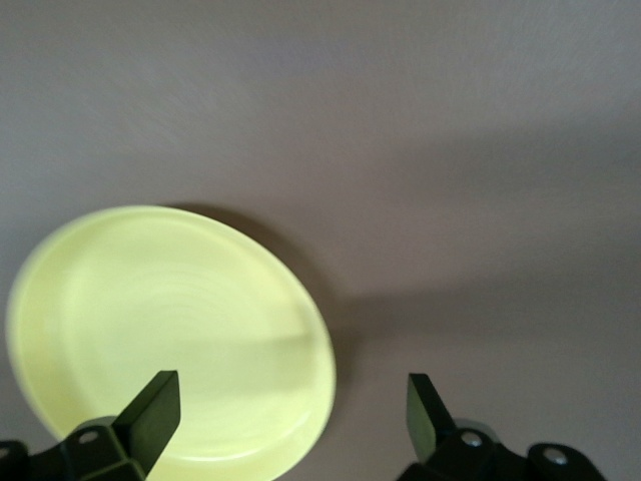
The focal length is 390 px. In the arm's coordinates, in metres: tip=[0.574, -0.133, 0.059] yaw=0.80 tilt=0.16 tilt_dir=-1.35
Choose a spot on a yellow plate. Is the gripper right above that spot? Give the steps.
Yellow plate: at (132, 293)
Spot straight below the gripper: (310, 327)
Offset right in the picture ≈ -0.103 m
Offset up in the picture ≈ 0.017 m
Picture right, in the arm's axes = (cos(yaw), sin(yaw)) = (cos(0.80), sin(0.80)) = (0.697, 0.717)
Picture up, in the arm's axes = (-sin(yaw), cos(yaw)) = (-0.717, 0.697)
Move = offset right × picture right + offset up × picture up = -0.103 × (0.697, 0.717) + 0.017 × (-0.717, 0.697) = (-0.084, -0.062) m
Target = tip + move = (0.574, -0.133) + (-0.084, -0.062) = (0.490, -0.195) m
Distance to move = √((-0.084)² + (-0.062)²) = 0.104 m
Lined up (within 0.02 m)? 0.104 ≥ 0.02, so no
